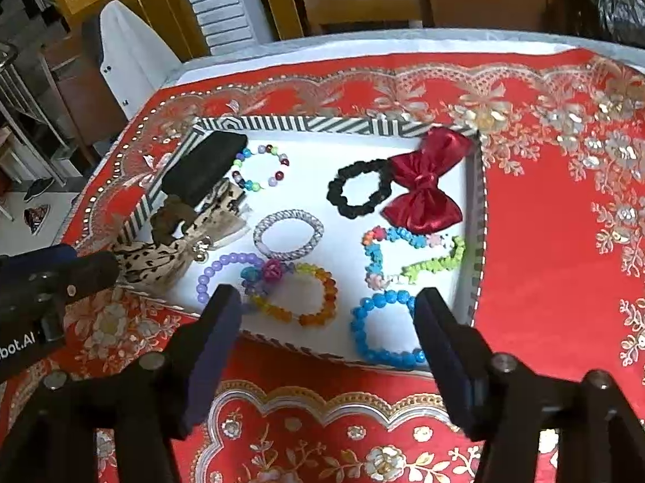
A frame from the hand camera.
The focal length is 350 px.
What's the spatial distance between the black scrunchie at (379,165) and the tray at (319,145)? Use mm. A rough figure will do. -> 83
How broad is the black scrunchie at (379,165)? Use mm. A rough figure will do. -> 64
What is the depth value of the red bow at (424,209)? Use mm. A rough figure will do. -> 287
